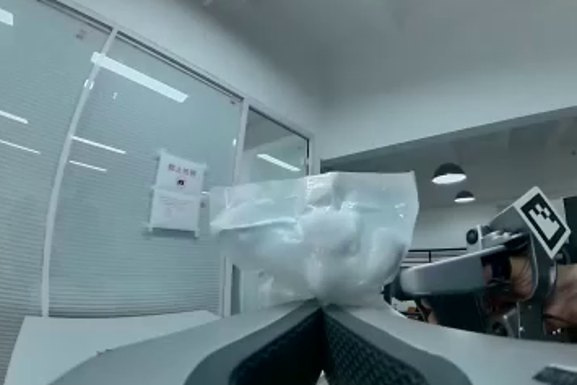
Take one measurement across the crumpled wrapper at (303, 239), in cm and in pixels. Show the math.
Physical size: about 9.4 cm
Edges: (215, 239), (412, 239)
Apparent size = 412 - 215 = 197 px
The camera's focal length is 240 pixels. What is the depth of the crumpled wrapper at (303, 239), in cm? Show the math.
Depth = focal length * physical size / apparent size = 240 * 9.4 / 197 = 11.5 cm
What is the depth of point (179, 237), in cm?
135.2
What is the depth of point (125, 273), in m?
1.045
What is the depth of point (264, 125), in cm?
215.9
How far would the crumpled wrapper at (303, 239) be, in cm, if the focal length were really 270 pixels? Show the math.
Depth = focal length * physical size / apparent size = 270 * 9.4 / 197 = 12.9 cm
